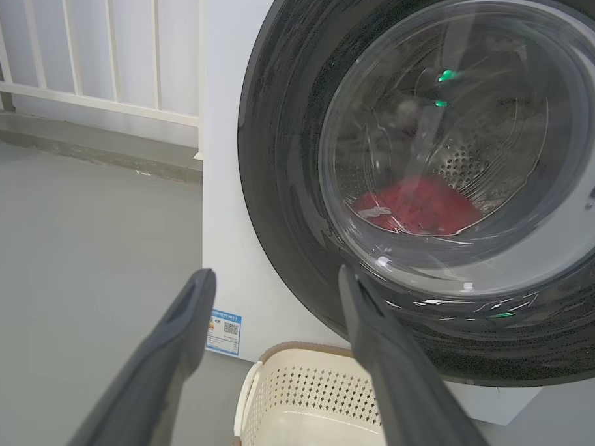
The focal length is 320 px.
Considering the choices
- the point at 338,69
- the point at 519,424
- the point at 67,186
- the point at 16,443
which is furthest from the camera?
the point at 67,186

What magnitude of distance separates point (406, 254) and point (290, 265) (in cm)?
16.1

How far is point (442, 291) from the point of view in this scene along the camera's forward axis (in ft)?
1.447

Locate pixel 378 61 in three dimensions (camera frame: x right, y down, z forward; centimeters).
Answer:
(8.6, -17.1, 33.4)

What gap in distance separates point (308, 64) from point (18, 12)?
1.255m

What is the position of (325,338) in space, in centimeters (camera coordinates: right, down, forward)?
(4.4, 18.4, 50.8)

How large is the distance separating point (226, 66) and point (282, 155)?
0.114 m

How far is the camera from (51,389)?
1.579 feet

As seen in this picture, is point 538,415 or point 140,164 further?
point 140,164

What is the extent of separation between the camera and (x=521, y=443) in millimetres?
537

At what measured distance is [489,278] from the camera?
431 millimetres

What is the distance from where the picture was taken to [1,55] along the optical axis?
102.6cm

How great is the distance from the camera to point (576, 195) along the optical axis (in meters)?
0.364

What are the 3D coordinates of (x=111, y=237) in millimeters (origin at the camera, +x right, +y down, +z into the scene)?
(-510, 42, 845)

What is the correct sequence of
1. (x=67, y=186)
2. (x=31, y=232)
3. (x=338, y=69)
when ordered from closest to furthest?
(x=338, y=69) < (x=31, y=232) < (x=67, y=186)

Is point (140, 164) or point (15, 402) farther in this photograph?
point (140, 164)

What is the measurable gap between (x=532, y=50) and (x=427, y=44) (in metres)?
0.100

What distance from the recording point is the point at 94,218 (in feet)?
2.973

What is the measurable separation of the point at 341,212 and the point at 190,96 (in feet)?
2.638

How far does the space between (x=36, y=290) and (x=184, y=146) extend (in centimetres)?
68.9

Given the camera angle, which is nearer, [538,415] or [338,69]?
[338,69]

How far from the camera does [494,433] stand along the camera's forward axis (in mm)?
540

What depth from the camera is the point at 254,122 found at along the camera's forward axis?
337 millimetres
